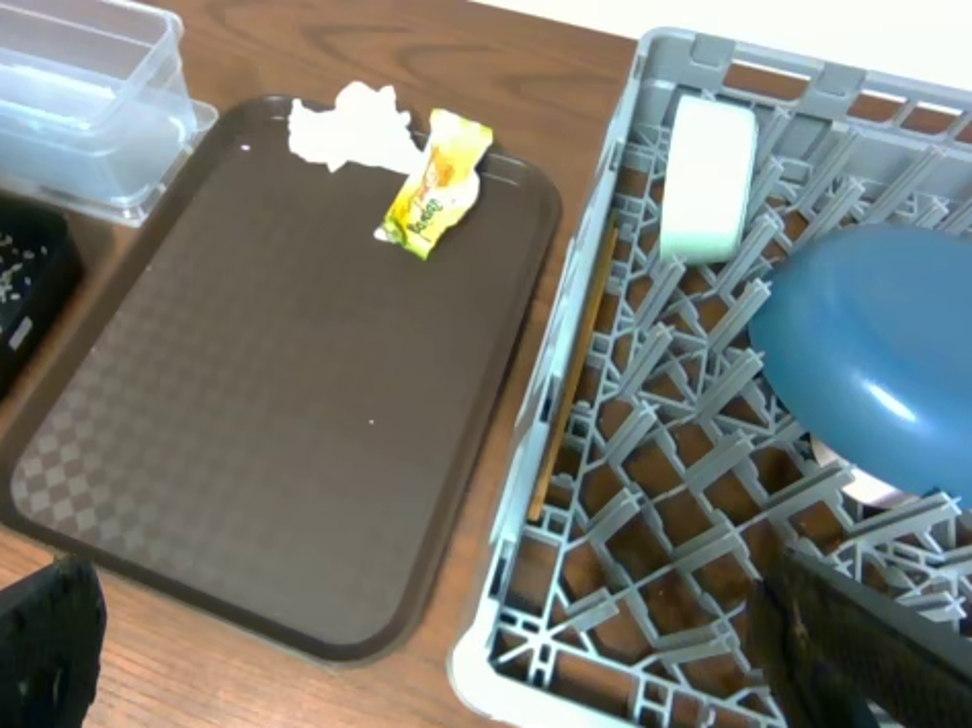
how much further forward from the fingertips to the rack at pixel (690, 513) Roughly 10.9 in ahead of the tips.
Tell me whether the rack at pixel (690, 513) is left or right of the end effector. I'd say right.
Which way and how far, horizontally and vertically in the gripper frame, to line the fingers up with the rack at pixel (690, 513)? It's 6.8 in to the right and 7.5 in down.
